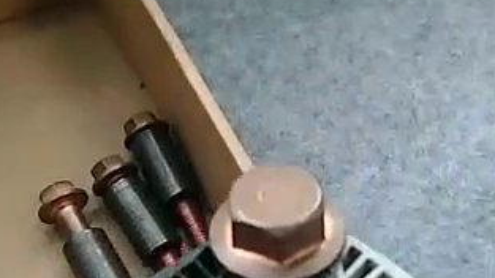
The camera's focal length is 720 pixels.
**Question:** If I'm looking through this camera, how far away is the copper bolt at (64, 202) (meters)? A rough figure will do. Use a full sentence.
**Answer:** The copper bolt at (64, 202) sits 0.28 meters from the camera.

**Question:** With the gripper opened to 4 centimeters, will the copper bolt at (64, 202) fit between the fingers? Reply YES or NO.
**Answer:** YES

